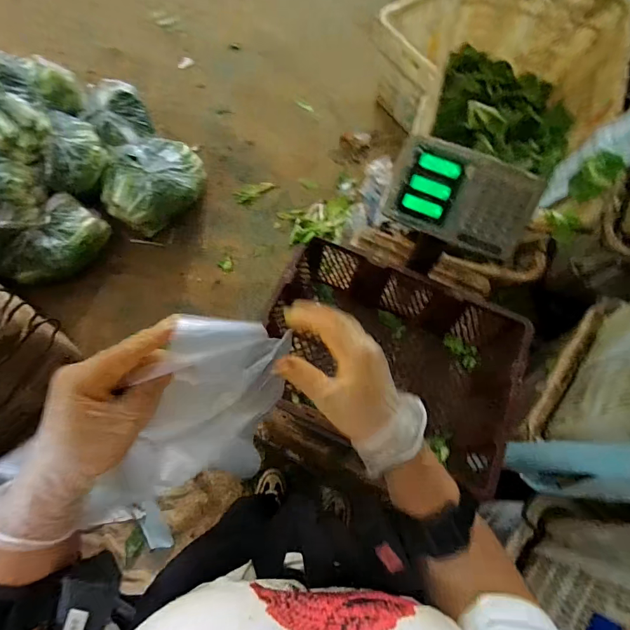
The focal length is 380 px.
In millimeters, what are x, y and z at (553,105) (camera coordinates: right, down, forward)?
(786, -692, 1262)

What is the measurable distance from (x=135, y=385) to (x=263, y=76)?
2.008m

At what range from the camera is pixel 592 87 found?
1.081 metres

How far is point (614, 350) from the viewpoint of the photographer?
2.582ft

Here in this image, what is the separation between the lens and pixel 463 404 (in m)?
0.827

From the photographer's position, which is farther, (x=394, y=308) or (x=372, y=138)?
(x=372, y=138)

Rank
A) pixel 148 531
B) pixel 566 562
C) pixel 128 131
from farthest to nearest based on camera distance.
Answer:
1. pixel 128 131
2. pixel 148 531
3. pixel 566 562

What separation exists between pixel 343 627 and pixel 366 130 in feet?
5.937

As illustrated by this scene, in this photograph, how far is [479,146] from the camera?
1173mm

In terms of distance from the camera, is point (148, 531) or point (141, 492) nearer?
point (141, 492)

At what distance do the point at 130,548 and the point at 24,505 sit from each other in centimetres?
109.4

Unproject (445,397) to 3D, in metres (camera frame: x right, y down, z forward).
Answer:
(0.284, 0.179, 0.834)

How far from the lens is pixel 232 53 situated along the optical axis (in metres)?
1.908

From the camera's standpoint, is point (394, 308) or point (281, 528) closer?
point (281, 528)

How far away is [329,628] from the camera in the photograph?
0.222 m

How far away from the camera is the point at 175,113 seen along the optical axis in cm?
173.8

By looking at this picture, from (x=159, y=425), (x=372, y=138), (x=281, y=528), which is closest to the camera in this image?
(x=159, y=425)

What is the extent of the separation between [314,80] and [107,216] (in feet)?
3.783

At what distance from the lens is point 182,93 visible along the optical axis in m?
1.795

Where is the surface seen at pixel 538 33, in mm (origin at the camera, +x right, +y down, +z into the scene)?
(727, -913, 1244)

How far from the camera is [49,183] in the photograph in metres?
1.312

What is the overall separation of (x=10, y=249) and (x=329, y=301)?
1.119m

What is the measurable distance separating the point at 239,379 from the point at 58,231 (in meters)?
1.287
